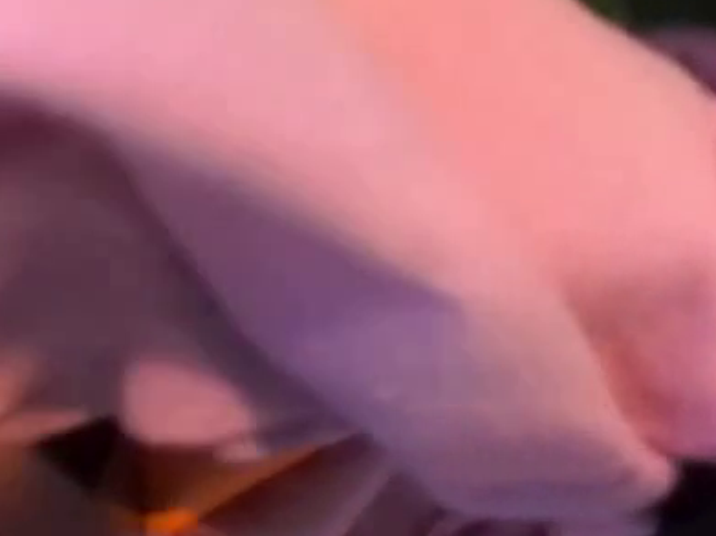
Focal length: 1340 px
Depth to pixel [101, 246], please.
11.3 centimeters
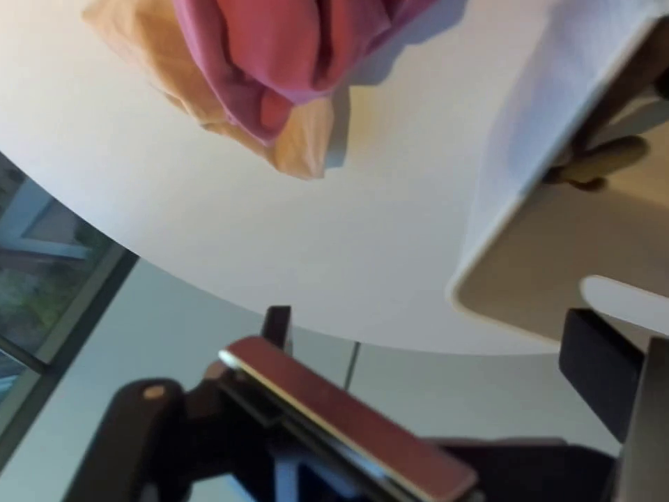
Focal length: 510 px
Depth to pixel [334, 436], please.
8.5 centimeters
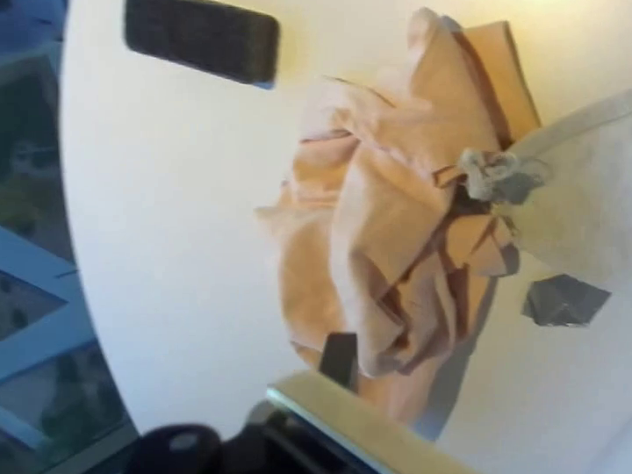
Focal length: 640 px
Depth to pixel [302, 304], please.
45.2 centimeters
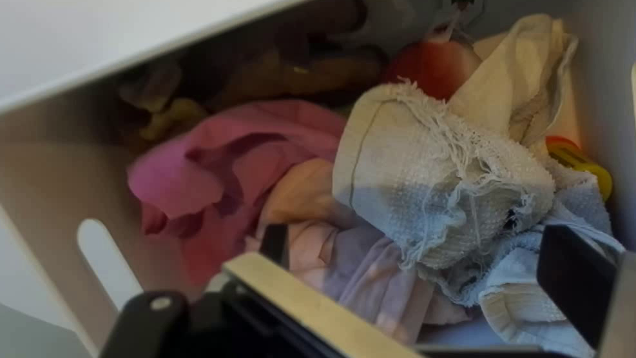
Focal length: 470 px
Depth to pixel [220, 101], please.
31.9 centimeters
